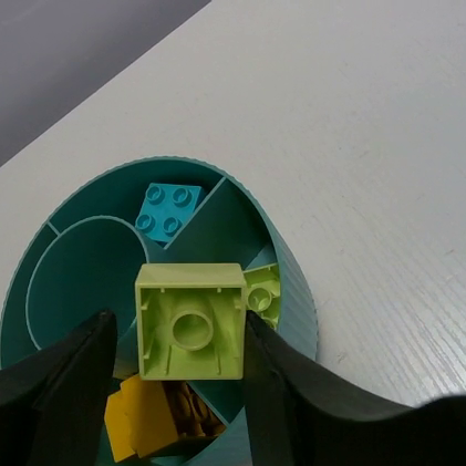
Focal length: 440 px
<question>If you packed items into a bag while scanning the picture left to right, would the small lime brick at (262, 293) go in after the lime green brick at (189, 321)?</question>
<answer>Yes</answer>
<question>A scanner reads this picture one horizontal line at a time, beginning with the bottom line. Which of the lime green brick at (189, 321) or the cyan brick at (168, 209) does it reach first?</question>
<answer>The lime green brick</answer>
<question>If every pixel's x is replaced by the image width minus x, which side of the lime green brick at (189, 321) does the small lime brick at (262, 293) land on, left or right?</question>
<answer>Left</answer>
